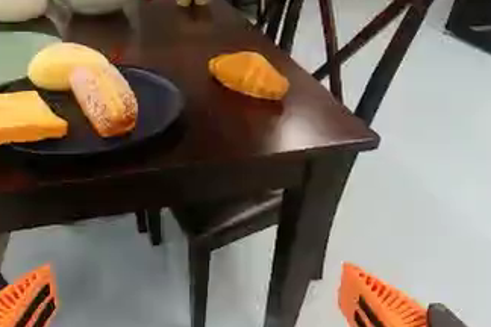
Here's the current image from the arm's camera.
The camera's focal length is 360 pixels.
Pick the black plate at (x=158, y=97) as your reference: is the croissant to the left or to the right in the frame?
Right

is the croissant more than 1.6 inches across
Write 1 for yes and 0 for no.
1

